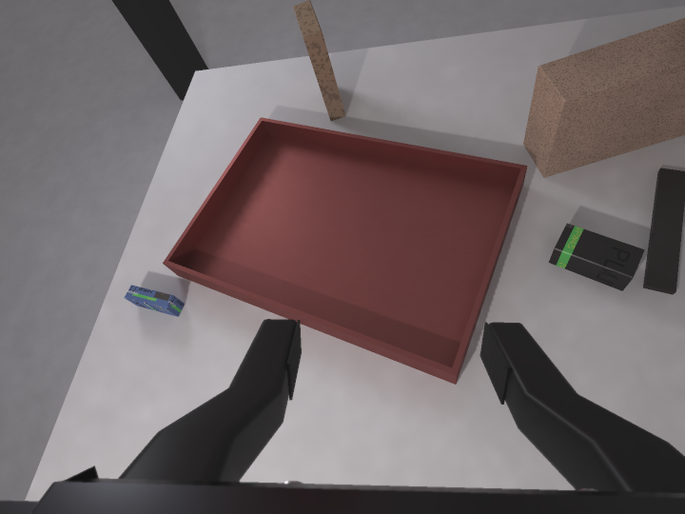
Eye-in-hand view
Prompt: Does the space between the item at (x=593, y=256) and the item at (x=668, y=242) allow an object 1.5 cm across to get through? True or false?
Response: false

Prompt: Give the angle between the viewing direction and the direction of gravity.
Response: about 32 deg

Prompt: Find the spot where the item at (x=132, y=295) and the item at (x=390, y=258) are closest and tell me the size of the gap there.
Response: about 2.3 cm

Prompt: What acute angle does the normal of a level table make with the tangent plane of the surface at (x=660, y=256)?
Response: about 90 deg

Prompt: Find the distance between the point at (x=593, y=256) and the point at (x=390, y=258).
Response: about 15.7 cm

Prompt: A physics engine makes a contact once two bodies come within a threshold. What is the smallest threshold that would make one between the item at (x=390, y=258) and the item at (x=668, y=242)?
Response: about 10.2 cm

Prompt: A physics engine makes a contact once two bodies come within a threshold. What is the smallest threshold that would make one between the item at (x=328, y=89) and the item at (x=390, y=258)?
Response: about 3.4 cm

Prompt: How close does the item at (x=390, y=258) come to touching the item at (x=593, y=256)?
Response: about 3.8 cm

